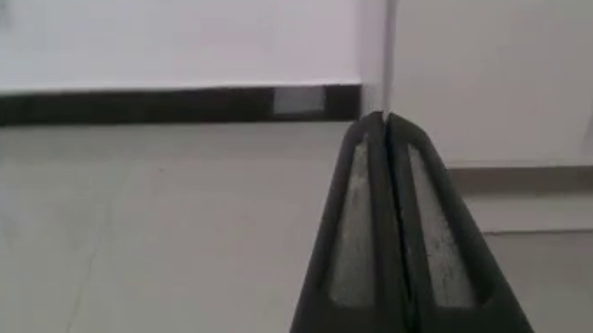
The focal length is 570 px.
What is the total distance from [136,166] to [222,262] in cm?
20.8

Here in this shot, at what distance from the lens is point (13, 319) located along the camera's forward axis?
0.642m

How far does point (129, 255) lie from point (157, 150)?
0.177 metres

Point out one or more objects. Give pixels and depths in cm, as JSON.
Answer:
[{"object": "grey tiled floor", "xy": [95, 292], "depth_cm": 66.0}]

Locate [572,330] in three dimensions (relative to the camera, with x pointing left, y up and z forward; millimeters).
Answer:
(-294, -176, 593)

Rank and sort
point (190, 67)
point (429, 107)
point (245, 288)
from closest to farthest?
point (429, 107)
point (245, 288)
point (190, 67)

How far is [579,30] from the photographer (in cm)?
48.6

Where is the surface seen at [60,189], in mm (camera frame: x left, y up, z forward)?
(311, -30, 774)

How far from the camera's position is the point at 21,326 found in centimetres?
63.4

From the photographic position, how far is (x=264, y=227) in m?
0.712

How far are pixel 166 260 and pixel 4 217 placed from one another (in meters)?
0.228

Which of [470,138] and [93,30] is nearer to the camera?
[470,138]

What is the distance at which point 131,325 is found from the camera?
627 mm

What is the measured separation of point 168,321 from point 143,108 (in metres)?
0.331

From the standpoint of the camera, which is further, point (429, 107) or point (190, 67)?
point (190, 67)

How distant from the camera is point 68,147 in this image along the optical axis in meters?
0.829

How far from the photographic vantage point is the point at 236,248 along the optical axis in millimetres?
693

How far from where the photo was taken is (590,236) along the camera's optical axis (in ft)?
2.229
